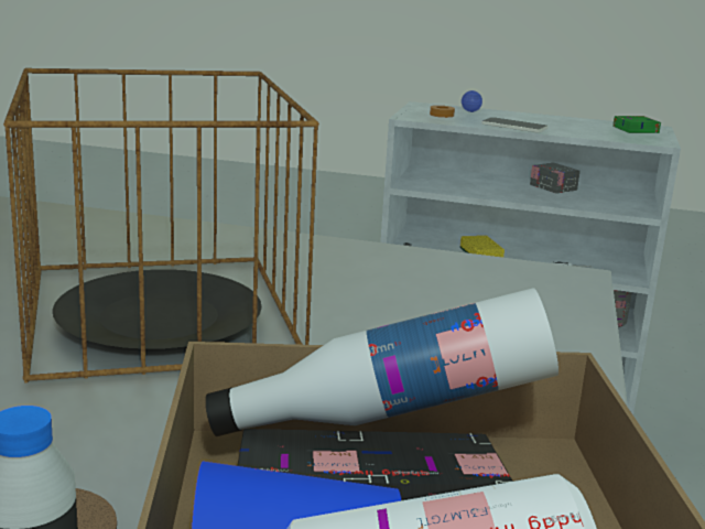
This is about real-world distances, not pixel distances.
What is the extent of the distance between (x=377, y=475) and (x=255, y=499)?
3.97 inches

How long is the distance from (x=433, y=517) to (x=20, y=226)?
19.96 inches

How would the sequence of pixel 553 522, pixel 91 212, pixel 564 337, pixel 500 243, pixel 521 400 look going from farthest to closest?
pixel 500 243
pixel 91 212
pixel 564 337
pixel 521 400
pixel 553 522

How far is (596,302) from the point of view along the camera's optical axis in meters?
1.000

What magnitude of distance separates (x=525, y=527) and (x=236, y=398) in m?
0.279

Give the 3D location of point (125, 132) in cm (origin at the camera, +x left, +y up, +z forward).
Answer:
(23.9, 13.8, 97.0)

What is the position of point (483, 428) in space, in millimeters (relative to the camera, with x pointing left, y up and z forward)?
(-100, -125, 708)

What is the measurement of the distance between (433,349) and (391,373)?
0.100 ft

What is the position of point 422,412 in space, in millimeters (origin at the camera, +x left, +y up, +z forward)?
(-53, -112, 701)

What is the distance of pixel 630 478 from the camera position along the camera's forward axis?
59.6 cm

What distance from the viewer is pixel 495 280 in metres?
1.047

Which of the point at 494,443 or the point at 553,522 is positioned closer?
the point at 553,522

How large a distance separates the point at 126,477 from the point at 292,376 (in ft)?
0.463

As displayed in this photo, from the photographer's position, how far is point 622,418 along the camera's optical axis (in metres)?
0.613

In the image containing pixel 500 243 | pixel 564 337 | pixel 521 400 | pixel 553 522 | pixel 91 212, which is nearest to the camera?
pixel 553 522

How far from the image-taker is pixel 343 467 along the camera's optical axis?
1.854 ft

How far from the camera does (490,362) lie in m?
0.587

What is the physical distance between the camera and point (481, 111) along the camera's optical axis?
233.2 centimetres

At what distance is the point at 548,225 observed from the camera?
2430 mm

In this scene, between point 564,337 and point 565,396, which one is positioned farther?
point 564,337

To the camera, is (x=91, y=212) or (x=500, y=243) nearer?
(x=91, y=212)

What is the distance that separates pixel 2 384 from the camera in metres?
0.756

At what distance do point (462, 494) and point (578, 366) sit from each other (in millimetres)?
313
